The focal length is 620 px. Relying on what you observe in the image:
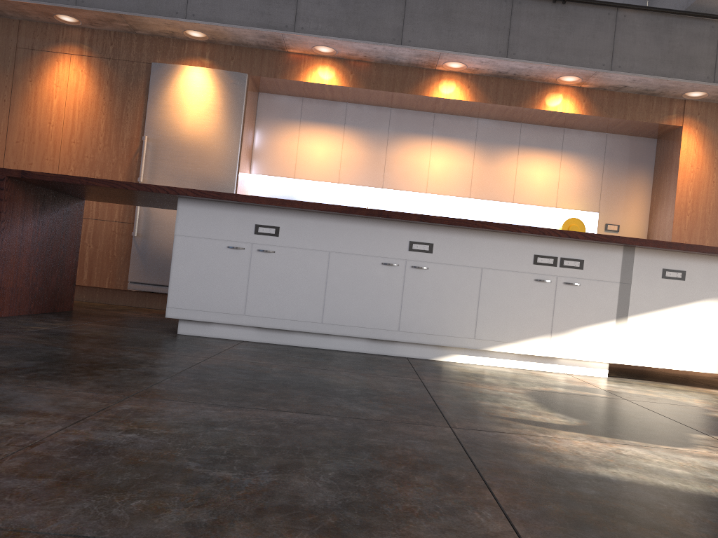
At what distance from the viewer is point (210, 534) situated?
3.54 feet

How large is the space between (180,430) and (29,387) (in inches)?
27.8

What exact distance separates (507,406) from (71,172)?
5.29m

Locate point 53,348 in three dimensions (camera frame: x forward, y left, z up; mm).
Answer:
(2981, 1593, -317)

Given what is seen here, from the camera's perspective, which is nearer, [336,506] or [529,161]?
[336,506]

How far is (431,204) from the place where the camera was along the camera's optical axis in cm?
709

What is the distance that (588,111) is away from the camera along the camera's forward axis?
20.9 feet

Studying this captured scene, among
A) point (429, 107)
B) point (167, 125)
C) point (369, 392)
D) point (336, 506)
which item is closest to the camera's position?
point (336, 506)

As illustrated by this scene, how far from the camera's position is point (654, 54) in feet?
19.4

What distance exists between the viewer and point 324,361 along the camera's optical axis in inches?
139

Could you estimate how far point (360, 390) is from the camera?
8.89 ft

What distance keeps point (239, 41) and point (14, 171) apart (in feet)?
9.43

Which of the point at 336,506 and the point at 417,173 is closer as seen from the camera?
the point at 336,506

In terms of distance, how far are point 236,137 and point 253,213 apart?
236 cm

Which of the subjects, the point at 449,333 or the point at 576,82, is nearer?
the point at 449,333

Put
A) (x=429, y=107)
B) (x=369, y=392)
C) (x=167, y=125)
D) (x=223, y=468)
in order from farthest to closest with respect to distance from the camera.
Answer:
(x=429, y=107)
(x=167, y=125)
(x=369, y=392)
(x=223, y=468)

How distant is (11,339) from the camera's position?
313 centimetres

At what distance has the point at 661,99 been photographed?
640cm

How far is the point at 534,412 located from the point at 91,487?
1850 millimetres

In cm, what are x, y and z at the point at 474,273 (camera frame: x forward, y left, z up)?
(419, -60, 6)

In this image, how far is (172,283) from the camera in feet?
13.5

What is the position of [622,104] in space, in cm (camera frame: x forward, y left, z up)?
(639, -244, 184)

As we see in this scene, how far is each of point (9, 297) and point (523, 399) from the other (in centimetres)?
342
